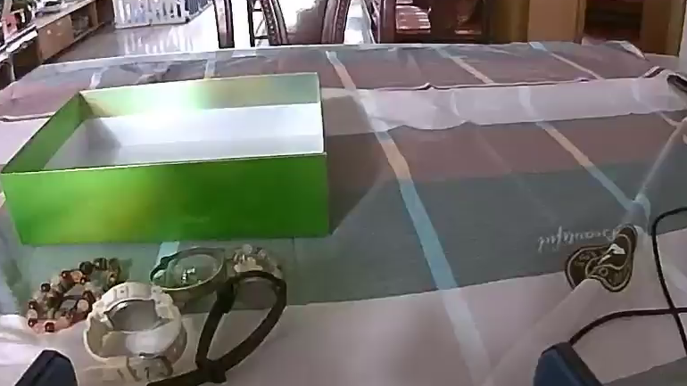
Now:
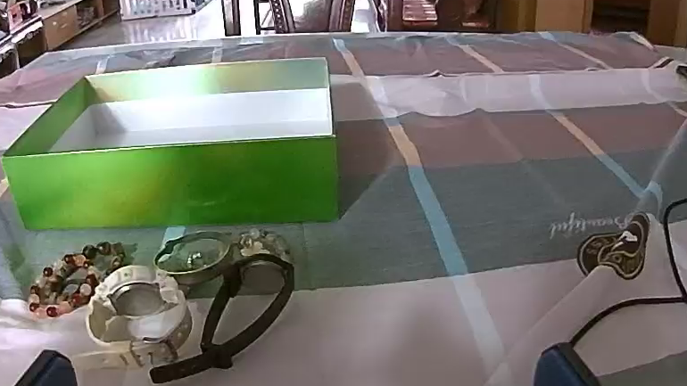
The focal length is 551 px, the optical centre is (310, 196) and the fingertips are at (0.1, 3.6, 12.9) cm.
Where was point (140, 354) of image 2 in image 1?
[136, 369]
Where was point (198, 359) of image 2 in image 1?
[193, 374]
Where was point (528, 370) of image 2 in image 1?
[524, 375]
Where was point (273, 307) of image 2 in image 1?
[266, 323]
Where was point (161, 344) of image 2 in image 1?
[157, 360]
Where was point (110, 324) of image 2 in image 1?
[107, 339]
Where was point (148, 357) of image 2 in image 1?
[144, 372]
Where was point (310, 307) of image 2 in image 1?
[302, 321]
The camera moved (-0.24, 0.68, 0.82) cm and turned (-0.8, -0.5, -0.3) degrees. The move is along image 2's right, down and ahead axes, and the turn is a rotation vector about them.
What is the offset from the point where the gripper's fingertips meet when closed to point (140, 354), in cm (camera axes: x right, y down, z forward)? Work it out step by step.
Match in image 1: (136, 369)
Lens distortion: too large to triangulate
Depth ≈ 30.4 cm
Right of the camera ≈ -10.0 cm
Down from the camera ≈ 9.3 cm
From the fingertips = (right, down, depth) - fingertips = (-10.0, 9.3, 30.4) - (0.1, 3.6, 12.9) = (-10.1, 5.7, 17.5) cm
Would closing now pinch that exact spot? no
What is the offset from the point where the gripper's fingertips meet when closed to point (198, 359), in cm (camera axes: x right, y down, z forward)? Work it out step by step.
Match in image 1: (193, 374)
Lens distortion: small
Corrected for the turn = (193, 374) rotated by (0.8, 0.5, 0.3) degrees = (198, 365)
Disparity in y = 365 - 359 = 6 px, too small to triangulate
Depth ≈ 30.1 cm
Right of the camera ≈ -6.4 cm
Down from the camera ≈ 9.4 cm
From the fingertips = (right, down, depth) - fingertips = (-6.4, 9.4, 30.1) - (0.1, 3.6, 12.9) = (-6.5, 5.8, 17.2) cm
Would closing now pinch that exact spot? no
